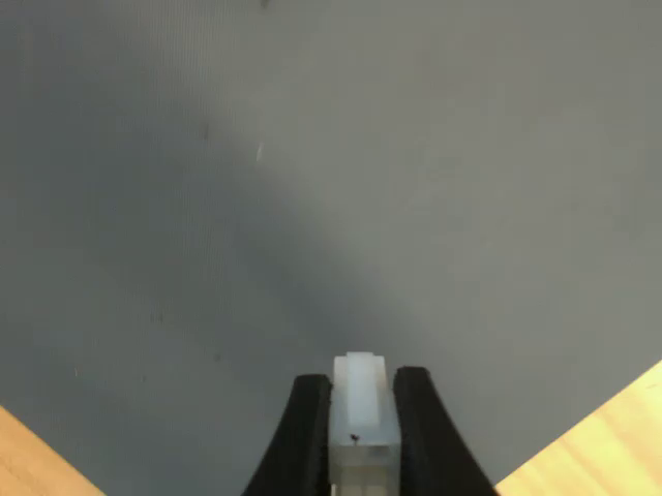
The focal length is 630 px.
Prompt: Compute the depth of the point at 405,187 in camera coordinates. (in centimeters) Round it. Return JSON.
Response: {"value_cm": 23}

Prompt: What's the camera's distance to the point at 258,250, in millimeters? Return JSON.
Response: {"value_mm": 234}

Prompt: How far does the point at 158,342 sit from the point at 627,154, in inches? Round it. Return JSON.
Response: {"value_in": 7}

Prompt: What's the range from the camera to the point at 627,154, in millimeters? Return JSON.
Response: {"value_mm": 229}

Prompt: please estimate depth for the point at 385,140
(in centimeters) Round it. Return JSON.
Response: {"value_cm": 22}

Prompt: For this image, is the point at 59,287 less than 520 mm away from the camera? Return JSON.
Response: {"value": true}

